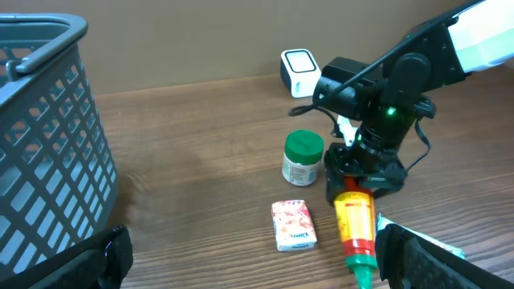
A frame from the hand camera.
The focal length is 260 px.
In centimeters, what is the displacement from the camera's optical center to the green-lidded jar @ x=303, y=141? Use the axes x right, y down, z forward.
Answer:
(7.8, -0.6, 44.8)
